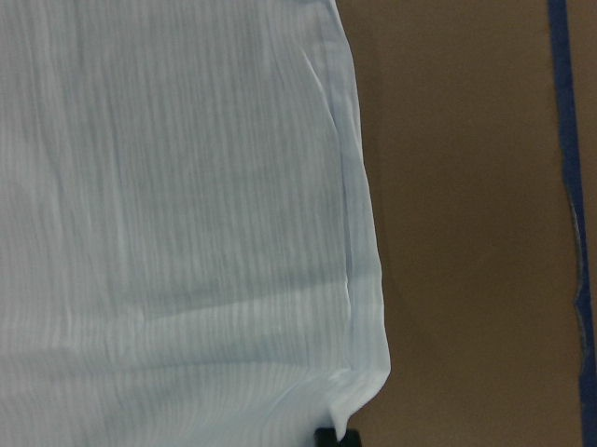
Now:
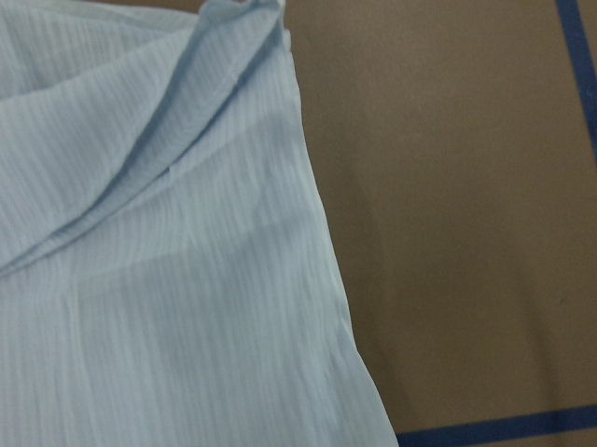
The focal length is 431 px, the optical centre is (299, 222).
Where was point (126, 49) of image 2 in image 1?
out of view
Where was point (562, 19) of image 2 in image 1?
out of view
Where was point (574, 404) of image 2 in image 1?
out of view
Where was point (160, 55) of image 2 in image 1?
out of view
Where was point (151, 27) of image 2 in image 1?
out of view
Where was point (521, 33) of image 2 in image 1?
out of view
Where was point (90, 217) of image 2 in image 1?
out of view
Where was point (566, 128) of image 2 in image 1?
out of view
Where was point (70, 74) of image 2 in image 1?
out of view
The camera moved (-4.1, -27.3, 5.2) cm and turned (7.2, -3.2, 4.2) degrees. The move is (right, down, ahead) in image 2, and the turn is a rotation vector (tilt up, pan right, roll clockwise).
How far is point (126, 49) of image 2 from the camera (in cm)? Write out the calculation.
Same point in image 1: out of view, so can't triangulate
Depth ≈ 22.7 cm
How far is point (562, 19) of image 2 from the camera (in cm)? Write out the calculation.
Same point in image 1: out of view, so can't triangulate
Depth ≈ 21.2 cm
